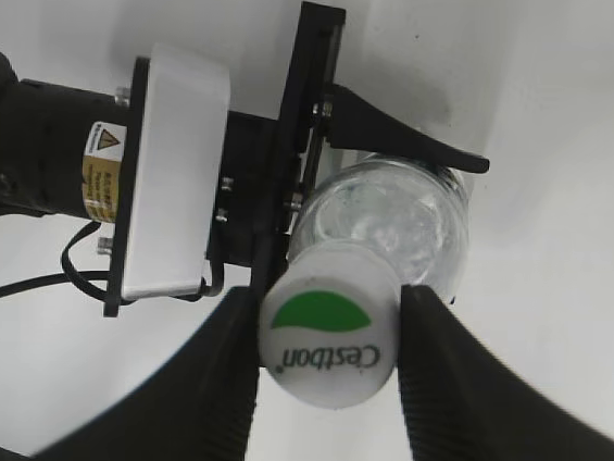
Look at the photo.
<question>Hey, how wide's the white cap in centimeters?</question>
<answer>about 2.7 cm</answer>
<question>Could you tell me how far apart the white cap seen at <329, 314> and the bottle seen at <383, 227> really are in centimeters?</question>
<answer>about 6.2 cm</answer>
